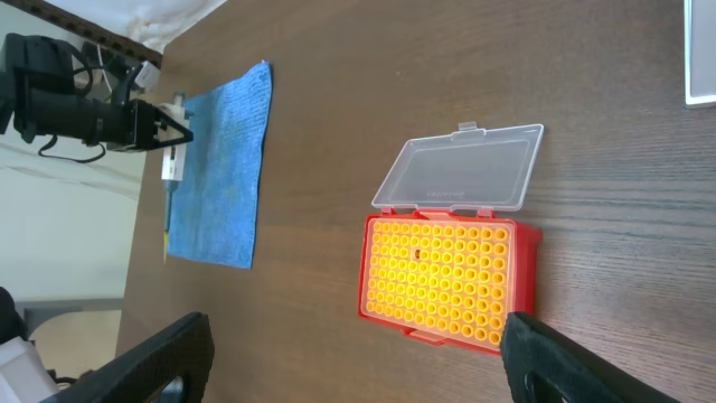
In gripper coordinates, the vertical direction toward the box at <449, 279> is down.
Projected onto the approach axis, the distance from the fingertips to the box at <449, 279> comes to 125 mm.
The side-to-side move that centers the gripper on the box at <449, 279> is 60 mm right.
